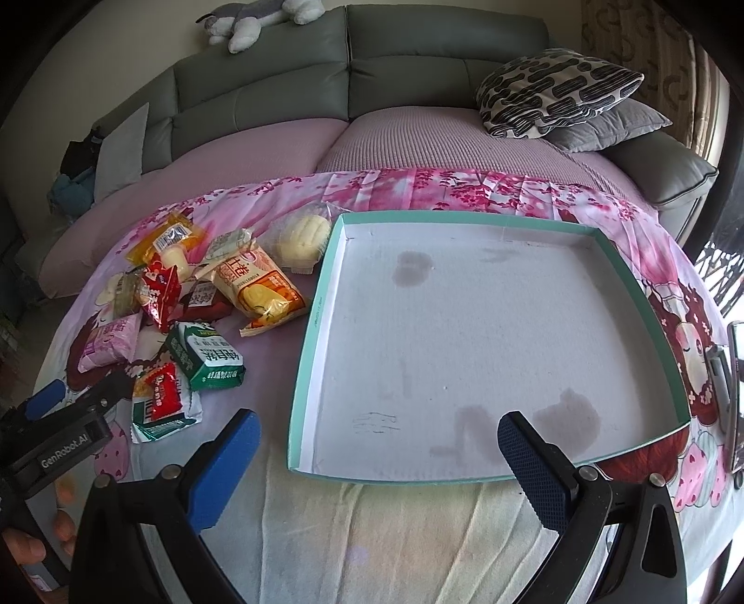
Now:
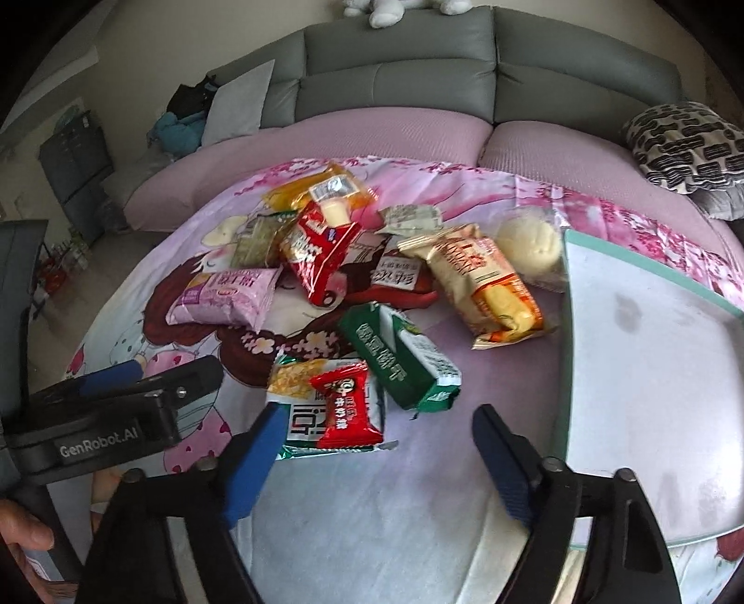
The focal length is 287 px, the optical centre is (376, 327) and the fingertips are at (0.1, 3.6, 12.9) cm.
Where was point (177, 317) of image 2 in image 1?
[85, 366]
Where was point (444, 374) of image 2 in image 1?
[215, 358]
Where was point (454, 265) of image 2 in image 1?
[224, 280]
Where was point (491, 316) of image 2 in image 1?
[249, 309]
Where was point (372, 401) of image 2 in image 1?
[183, 387]
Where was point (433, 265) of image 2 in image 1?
[215, 283]
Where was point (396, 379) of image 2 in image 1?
[189, 369]
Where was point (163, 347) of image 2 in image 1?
[82, 391]
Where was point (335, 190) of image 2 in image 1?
[171, 238]
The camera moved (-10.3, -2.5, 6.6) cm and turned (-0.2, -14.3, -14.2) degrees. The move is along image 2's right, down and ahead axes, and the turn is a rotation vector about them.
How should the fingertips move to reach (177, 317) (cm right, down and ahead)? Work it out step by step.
Match in image 1: (85, 366)
Lens distortion: too large to triangulate
Depth ≈ 20.7 cm
Right of the camera ≈ -17.5 cm
Down from the camera ≈ -0.9 cm
From the fingertips = (right, down, depth) − fingertips = (-17.5, -0.9, 20.7) − (0.1, 3.6, 12.9) = (-17.6, -4.5, 7.8) cm
Between the fingers? no
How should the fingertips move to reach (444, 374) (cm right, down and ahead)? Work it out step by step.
Match in image 1: (215, 358)
Lens distortion: too large to triangulate
Depth ≈ 13.5 cm
Right of the camera = (x − centre x) × depth / focal length = (444 − 376) × 13.5 / 287 = 3.2 cm
Down from the camera = (y − centre y) × depth / focal length = (374 − 327) × 13.5 / 287 = 2.2 cm
From the fingertips = (right, down, depth) − fingertips = (3.2, 2.2, 13.5) − (0.1, 3.6, 12.9) = (3.1, -1.4, 0.6) cm
Between the fingers? maybe
